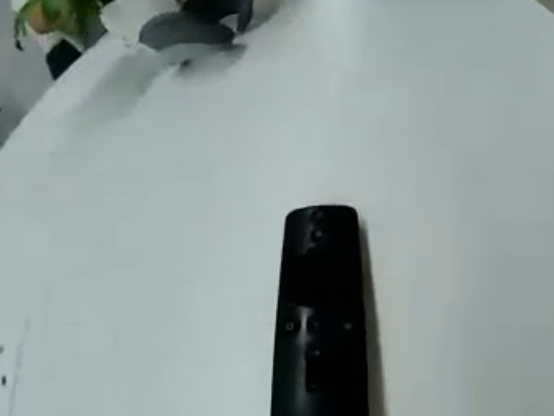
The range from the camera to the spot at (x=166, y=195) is 243 millimetres.
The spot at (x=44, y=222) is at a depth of 299 millimetres.
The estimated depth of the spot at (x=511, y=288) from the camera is 129 millimetres.
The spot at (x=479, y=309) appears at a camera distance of 129 millimetres.
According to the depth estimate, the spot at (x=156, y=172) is 265 millimetres from the camera.
